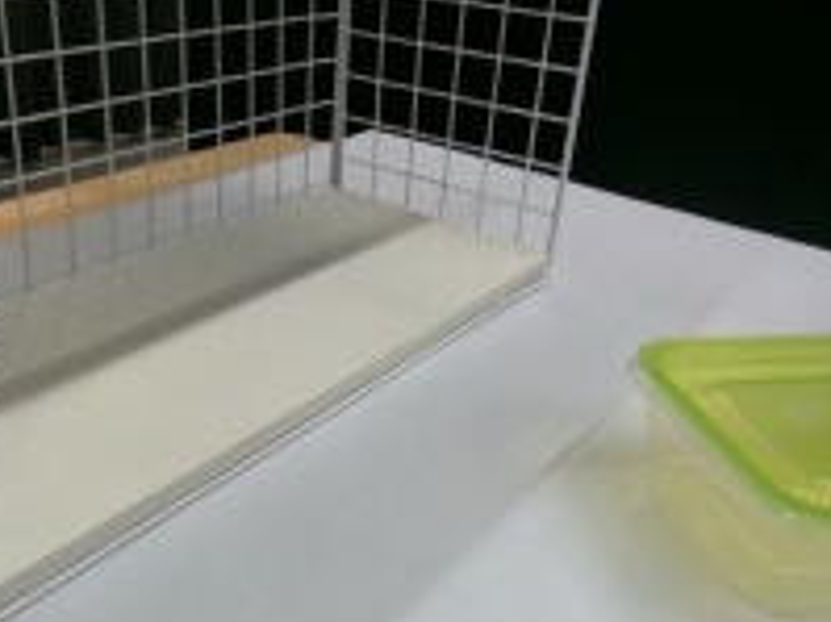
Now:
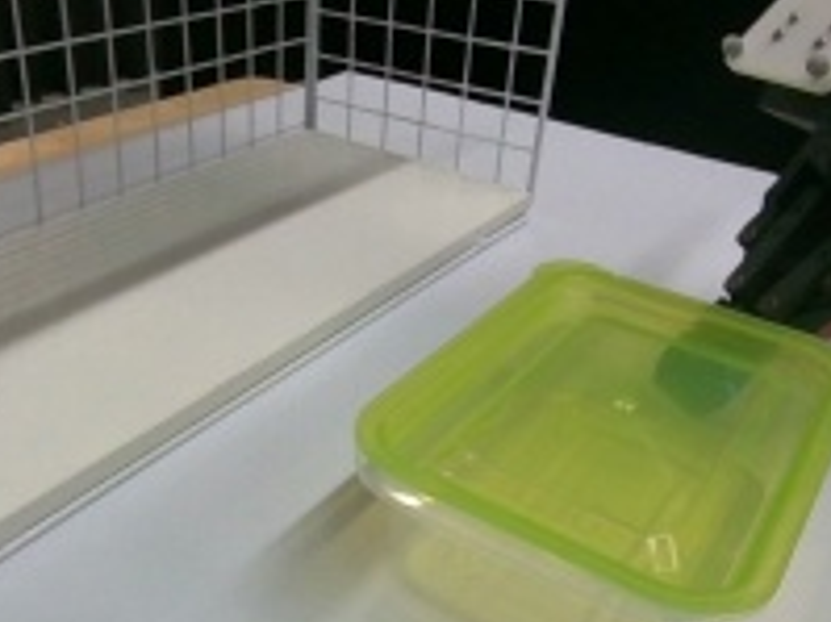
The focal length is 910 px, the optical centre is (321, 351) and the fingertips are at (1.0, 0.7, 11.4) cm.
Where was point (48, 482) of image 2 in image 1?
[79, 526]
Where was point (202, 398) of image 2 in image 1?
[229, 448]
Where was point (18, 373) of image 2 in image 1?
[50, 421]
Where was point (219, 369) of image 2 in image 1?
[245, 420]
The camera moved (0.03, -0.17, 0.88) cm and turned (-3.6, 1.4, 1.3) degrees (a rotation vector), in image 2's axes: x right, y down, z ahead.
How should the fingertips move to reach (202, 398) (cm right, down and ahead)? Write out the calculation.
Same point in image 1: (229, 448)
Lens distortion: small
With the camera's turn undone = (229, 448) rotated by (3.6, -1.4, -1.3) degrees = (209, 393)
Parallax in x = 209 - 202 = 7 px, too small to triangulate
Depth ~ 32.1 cm
Right of the camera = (x - centre x) * depth / focal length = (202 - 321) * 32.1 / 910 = -4.2 cm
Down from the camera = (y - centre y) * depth / focal length = (398 - 351) * 32.1 / 910 = 1.7 cm
Offset = (right, down, depth) - fingertips = (-4.2, 1.7, 32.1) - (1.0, 0.7, 11.4) = (-5.2, 1.0, 20.7) cm
If I closed now, would that point be between the fingertips? no
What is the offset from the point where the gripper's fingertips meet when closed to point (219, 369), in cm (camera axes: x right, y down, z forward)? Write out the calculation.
Same point in image 1: (245, 420)
Lens distortion: small
With the camera's turn undone = (245, 420) rotated by (3.6, -1.4, -1.3) degrees = (224, 365)
Parallax in x = 224 - 219 = 5 px, too small to triangulate
Depth ~ 33.6 cm
Right of the camera = (x - centre x) * depth / focal length = (219 - 321) * 33.6 / 910 = -3.8 cm
Down from the camera = (y - centre y) * depth / focal length = (369 - 351) * 33.6 / 910 = 0.7 cm
Offset = (right, down, depth) - fingertips = (-3.8, 0.7, 33.6) - (1.0, 0.7, 11.4) = (-4.8, 0.0, 22.2) cm
If I closed now, would that point be between the fingertips? no
